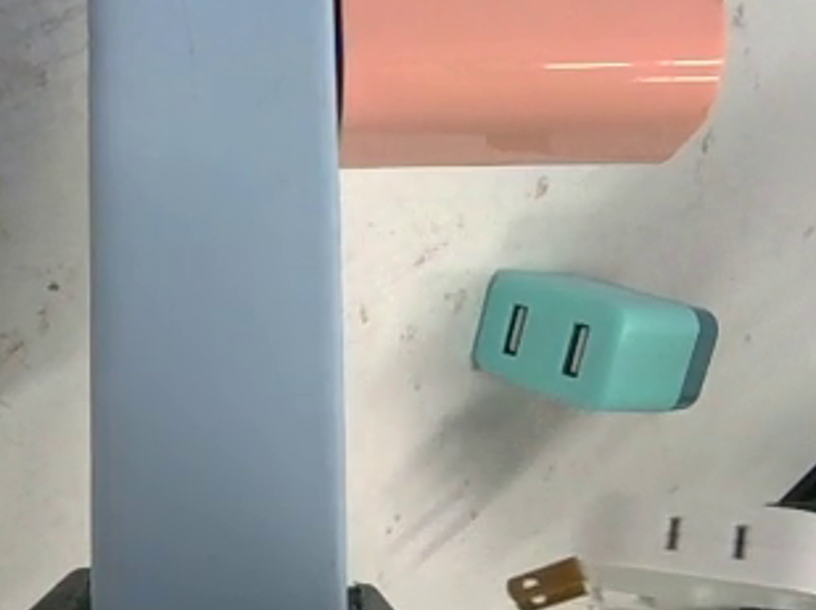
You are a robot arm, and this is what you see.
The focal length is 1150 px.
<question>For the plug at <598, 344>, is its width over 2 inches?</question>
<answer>nope</answer>
